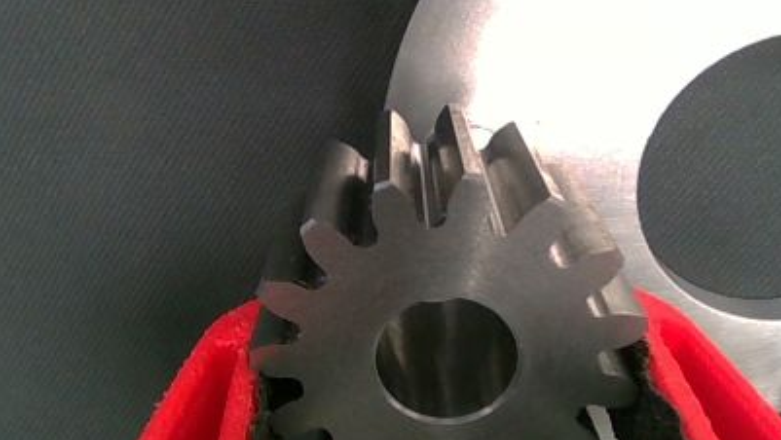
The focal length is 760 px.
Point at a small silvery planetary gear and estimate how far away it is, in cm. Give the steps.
Location: (474, 248)
Endpoints: (290, 377), (605, 232)
Apparent size = √((605 - 290)² + (377 - 232)²) = 347 px
Actual size ≈ 3.6 cm
Depth = focal length × actual size / apparent size = 760 × 3.6 / 347 = 7.9 cm
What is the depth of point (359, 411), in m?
0.081
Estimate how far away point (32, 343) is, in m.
0.150
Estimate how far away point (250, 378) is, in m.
0.078
